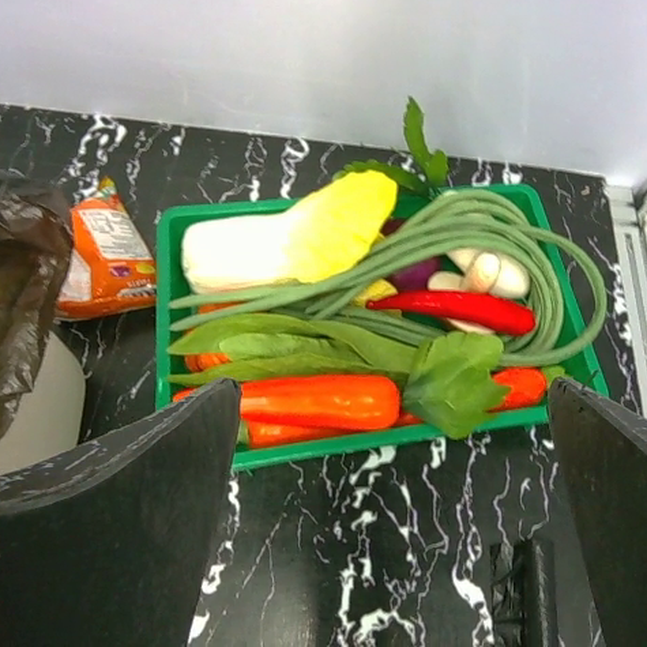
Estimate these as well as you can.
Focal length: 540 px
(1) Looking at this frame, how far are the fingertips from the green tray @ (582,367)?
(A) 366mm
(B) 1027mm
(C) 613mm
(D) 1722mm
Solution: (A)
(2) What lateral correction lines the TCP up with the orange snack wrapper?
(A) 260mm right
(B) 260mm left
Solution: (B)
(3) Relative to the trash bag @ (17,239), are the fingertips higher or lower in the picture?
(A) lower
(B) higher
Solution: (A)
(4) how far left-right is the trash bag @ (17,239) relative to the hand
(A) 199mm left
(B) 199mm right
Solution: (A)
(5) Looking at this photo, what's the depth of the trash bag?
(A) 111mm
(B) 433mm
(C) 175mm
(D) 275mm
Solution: (D)
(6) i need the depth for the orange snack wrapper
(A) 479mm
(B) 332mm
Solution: (A)
